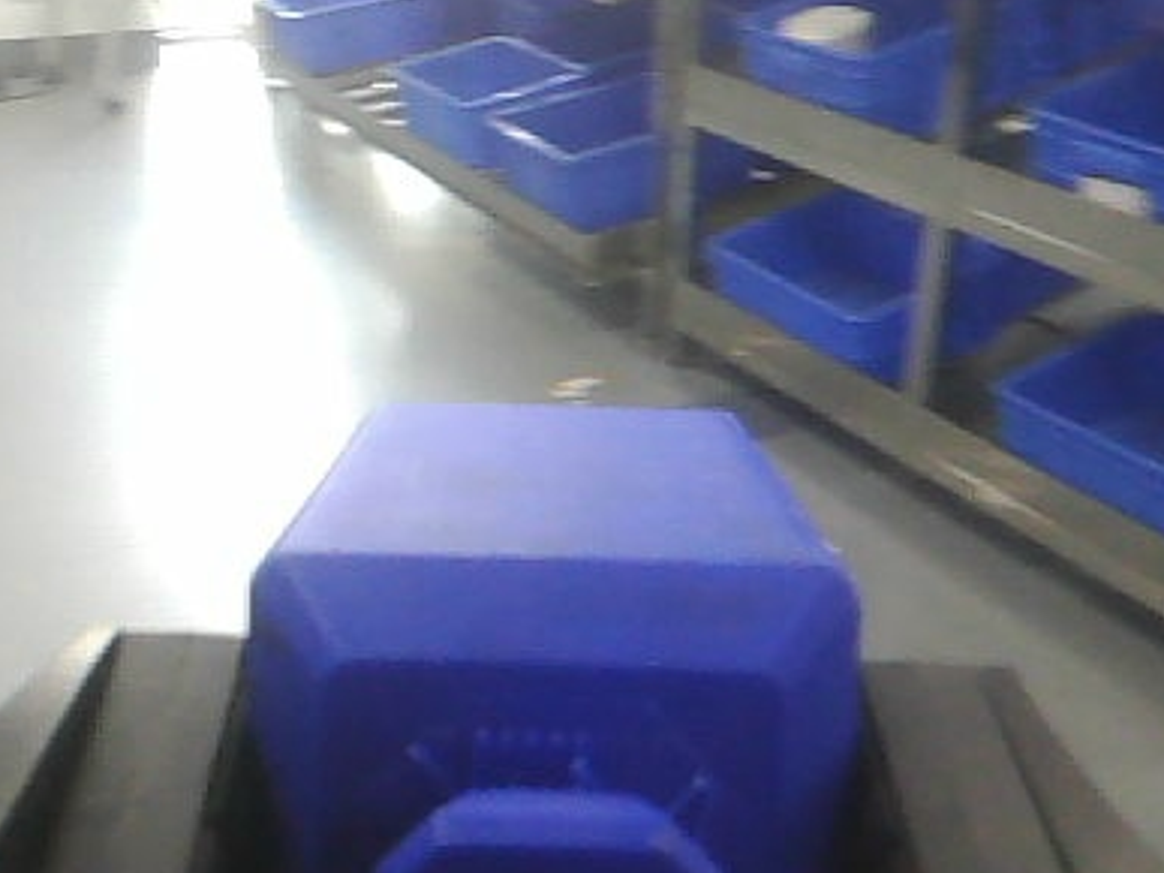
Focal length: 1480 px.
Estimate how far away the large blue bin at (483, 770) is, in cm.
9.4
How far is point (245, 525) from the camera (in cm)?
219.1
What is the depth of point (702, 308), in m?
2.642
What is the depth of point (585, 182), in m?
2.734
